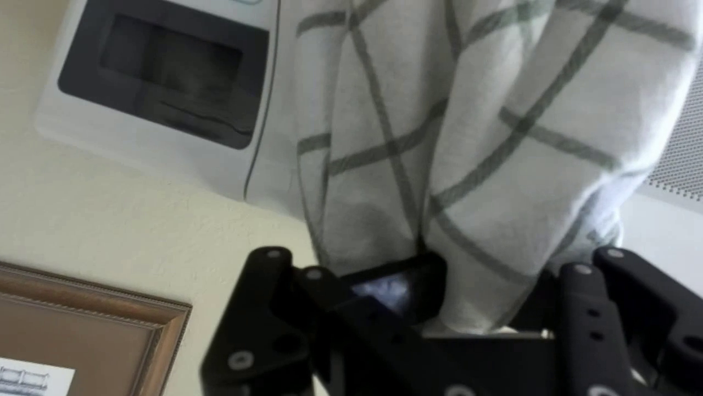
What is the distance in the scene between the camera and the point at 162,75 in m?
0.159

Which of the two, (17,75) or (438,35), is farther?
(17,75)

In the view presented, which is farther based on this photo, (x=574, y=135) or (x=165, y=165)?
(x=165, y=165)

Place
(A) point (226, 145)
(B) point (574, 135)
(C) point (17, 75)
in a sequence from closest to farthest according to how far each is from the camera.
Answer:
(B) point (574, 135), (A) point (226, 145), (C) point (17, 75)

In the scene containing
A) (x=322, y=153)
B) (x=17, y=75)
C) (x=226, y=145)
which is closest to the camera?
(x=322, y=153)

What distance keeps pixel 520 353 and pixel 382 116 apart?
7.5 centimetres

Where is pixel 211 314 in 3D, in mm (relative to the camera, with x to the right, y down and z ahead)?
(-185, 151, 527)

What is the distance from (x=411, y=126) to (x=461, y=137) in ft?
0.052

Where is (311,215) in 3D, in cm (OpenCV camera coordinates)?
(-1.5, 0.6, 13.8)

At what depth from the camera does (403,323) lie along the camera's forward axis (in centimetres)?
8.8

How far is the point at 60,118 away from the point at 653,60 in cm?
20.3

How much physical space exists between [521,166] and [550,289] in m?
0.039

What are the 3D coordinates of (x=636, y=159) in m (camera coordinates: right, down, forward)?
(0.076, -0.011, 0.109)

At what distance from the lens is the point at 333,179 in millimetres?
130

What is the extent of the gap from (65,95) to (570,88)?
0.597ft

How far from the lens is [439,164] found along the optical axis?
12.2cm

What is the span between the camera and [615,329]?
0.085 m

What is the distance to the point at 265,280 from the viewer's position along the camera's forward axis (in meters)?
0.112

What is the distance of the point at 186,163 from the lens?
157mm

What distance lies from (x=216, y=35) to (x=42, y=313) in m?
0.487

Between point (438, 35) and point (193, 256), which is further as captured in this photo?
point (193, 256)

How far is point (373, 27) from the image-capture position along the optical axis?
0.391 ft

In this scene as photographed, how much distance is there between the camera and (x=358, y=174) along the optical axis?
0.422 feet
